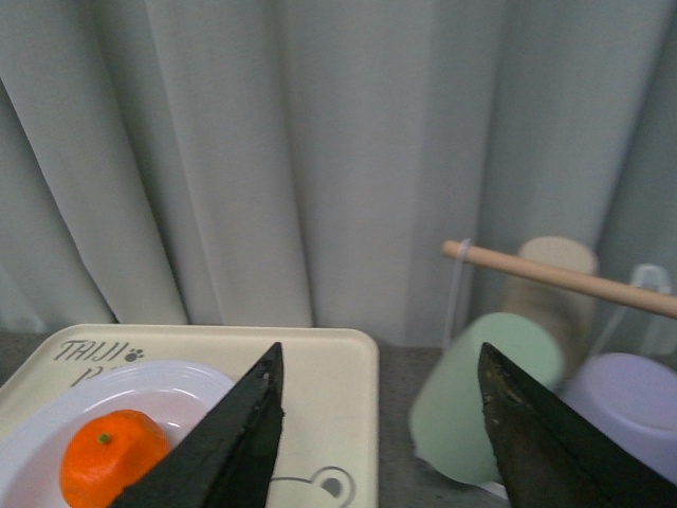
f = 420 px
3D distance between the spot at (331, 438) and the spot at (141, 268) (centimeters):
25
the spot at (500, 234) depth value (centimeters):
40
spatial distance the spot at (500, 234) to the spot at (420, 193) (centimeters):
11
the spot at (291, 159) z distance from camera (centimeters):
36
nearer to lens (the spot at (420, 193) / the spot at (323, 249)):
spot at (420, 193)
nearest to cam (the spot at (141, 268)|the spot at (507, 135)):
spot at (507, 135)
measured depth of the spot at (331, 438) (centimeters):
37
